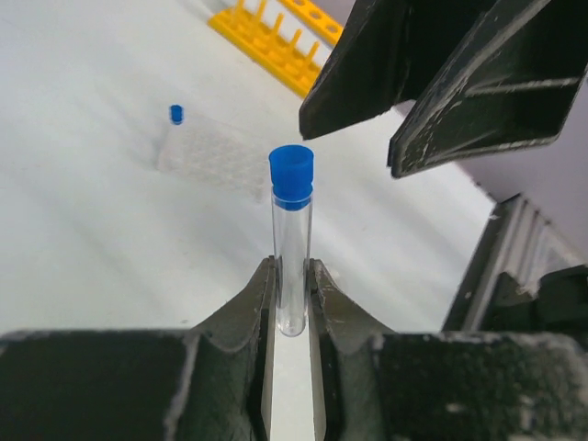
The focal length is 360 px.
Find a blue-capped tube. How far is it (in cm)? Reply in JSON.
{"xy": [290, 161], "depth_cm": 10.2}
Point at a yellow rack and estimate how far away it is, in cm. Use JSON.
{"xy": [242, 27], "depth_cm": 56.1}
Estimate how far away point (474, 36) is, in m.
0.117
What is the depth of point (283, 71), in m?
0.557
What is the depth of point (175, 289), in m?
0.361
